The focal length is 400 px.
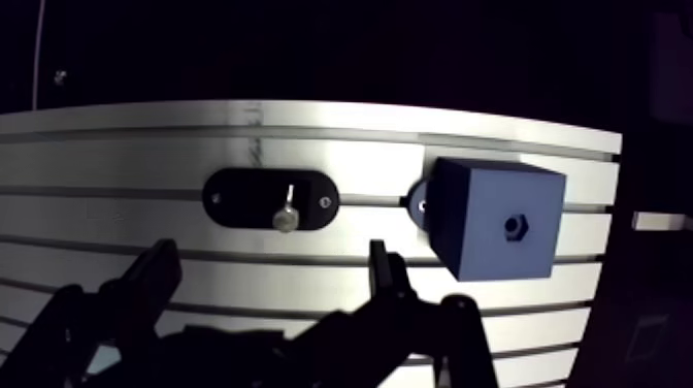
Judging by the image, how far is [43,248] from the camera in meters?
0.30

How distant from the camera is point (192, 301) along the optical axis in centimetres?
31.4

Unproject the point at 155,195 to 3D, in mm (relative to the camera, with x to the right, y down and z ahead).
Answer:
(-153, -7, 298)

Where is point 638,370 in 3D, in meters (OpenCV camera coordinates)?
(1.410, 0.791, 1.361)

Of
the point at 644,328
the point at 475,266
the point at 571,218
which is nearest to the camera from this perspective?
the point at 475,266

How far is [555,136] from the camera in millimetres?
302

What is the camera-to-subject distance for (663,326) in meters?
1.32

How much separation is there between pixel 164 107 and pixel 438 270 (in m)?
0.26

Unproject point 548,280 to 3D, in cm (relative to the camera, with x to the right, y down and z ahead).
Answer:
(19.4, 7.1, 33.2)

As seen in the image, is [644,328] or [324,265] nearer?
[324,265]

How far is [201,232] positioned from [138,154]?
0.08 metres

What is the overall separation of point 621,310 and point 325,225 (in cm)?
156.8

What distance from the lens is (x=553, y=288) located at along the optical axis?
334 millimetres

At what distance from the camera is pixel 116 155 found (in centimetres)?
28.4

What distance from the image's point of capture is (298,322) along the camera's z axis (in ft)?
1.07

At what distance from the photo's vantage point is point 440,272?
32.2 centimetres

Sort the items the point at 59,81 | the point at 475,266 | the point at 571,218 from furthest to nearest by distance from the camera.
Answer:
the point at 571,218
the point at 59,81
the point at 475,266

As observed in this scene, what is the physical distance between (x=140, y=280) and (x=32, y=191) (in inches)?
10.71

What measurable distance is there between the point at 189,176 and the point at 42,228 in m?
0.17

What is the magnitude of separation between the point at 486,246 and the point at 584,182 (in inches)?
6.05

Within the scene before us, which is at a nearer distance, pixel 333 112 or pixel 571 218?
pixel 333 112

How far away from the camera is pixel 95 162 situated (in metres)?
0.28
